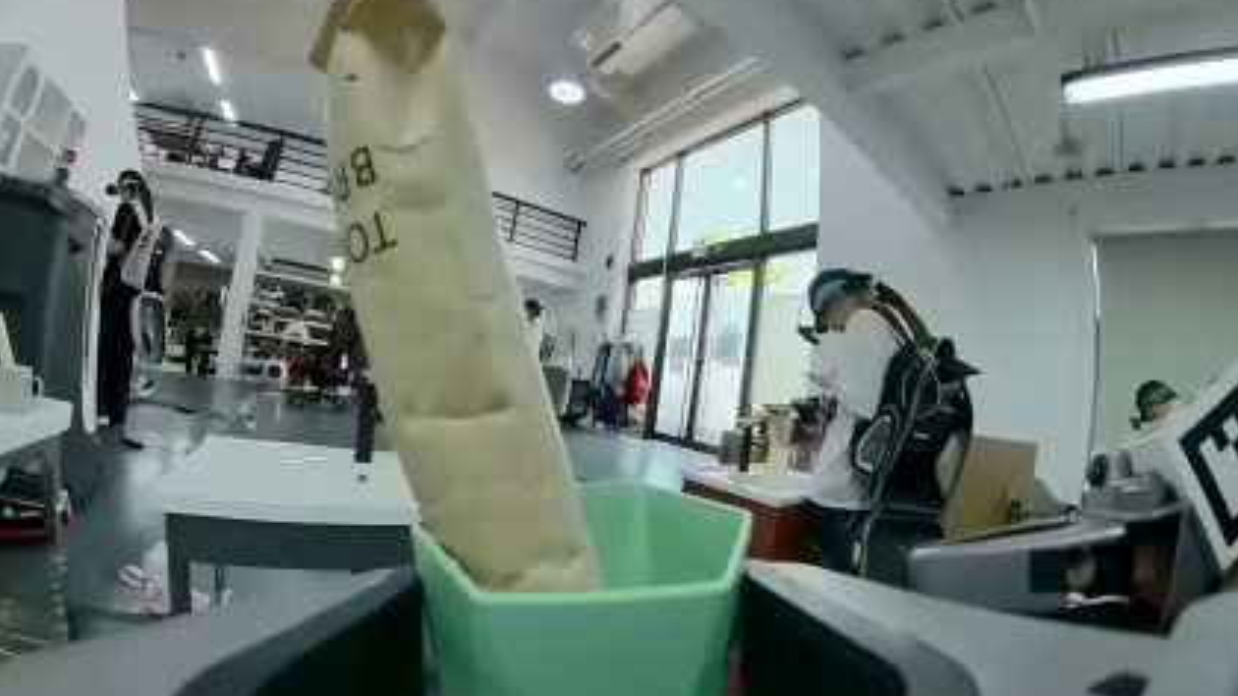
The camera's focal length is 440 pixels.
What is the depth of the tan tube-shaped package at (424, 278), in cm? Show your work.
Actual size ~ 3.4 cm
Edges: (354, 298), (505, 257)
Size in the image = sqrt((505 - 354)**2 + (298 - 257)**2) = 156 px
Distance from the camera = focal length * actual size / size in the image = 440 * 3.4 / 156 = 9.6 cm
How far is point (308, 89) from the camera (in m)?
5.297
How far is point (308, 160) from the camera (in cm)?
551.3
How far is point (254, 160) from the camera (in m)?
5.116
